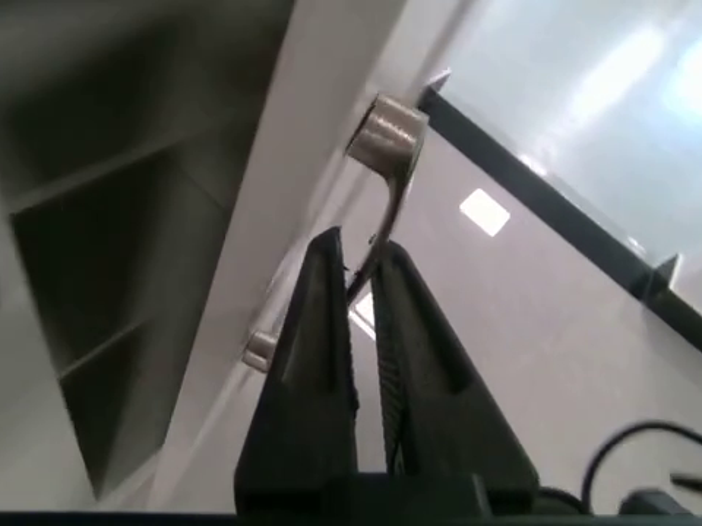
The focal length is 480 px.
Input: Camera distance of point (638, 263)? I need it in mm. No need to be exact.
Output: 1296 mm
Input: Checking: how far is point (581, 233) from my camera right now? I need it in mm. No need to be exact.
Output: 1309 mm
Input: How much distance separates the camera from point (552, 291)? I need it in mm. No need to be exact.
Output: 1143 mm
